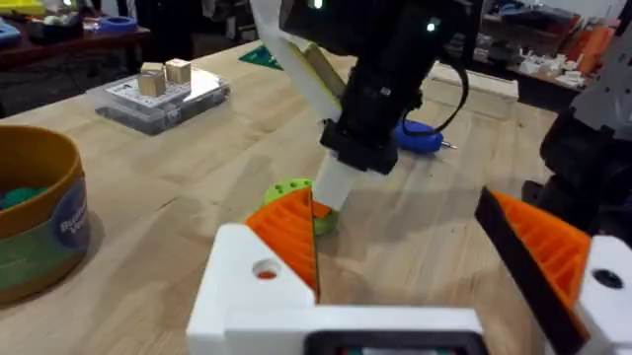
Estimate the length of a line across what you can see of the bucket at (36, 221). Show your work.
Actual size ~ 14.2 cm
Edges: (45, 129), (45, 289)
Size in the image = 289 - 129 = 160 px
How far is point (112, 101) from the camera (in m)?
0.552
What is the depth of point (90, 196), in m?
0.405
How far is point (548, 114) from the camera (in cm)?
76.7
